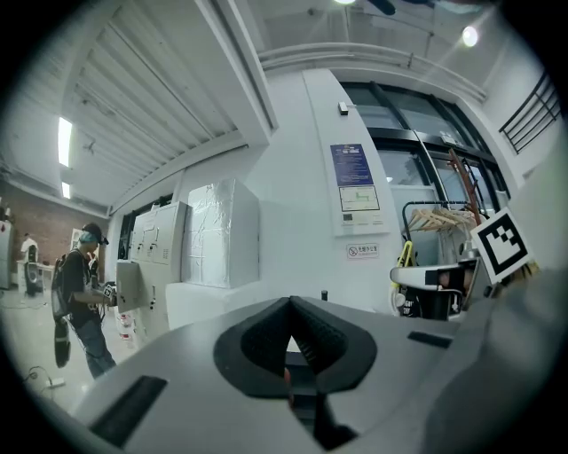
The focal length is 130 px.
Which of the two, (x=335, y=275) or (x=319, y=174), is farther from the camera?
(x=319, y=174)

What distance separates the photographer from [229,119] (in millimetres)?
1230

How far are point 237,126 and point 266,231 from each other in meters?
1.07

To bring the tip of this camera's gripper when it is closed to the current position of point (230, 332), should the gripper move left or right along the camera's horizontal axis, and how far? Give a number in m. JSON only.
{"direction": "left", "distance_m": 0.036}

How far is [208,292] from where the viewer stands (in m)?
0.56

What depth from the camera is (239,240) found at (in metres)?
0.80

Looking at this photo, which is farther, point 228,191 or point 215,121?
point 215,121

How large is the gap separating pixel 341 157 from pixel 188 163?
6.321 ft

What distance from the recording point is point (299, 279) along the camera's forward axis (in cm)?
95.1

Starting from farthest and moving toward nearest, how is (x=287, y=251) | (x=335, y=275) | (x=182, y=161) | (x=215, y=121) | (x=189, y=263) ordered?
(x=182, y=161) → (x=215, y=121) → (x=287, y=251) → (x=335, y=275) → (x=189, y=263)

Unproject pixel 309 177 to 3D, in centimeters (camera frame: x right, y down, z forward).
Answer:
(20.0, -44.5, 112.6)

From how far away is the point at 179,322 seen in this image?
0.54 m

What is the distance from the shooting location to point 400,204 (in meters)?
1.12

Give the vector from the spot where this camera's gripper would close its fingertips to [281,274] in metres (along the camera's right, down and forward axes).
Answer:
(-0.044, 0.300, 0.875)

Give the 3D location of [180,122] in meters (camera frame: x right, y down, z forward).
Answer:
(-1.282, -1.280, 1.108)

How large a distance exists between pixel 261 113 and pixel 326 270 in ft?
5.15

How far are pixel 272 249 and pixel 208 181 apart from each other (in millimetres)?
1170

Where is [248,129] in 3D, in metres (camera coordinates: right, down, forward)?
(-0.372, -0.985, 1.121)

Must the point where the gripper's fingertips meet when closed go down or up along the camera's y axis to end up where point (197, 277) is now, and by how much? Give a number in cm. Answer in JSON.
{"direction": "down", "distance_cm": 25.3}

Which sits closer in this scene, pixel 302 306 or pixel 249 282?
pixel 302 306

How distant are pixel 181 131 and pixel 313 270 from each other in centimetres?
222.0

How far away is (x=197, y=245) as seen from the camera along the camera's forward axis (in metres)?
0.77

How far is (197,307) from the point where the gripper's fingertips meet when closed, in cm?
70.1

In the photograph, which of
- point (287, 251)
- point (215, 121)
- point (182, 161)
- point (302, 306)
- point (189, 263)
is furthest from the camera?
point (182, 161)

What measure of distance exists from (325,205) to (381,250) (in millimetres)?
553

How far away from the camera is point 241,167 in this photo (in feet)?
4.39

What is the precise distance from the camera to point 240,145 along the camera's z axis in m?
1.39
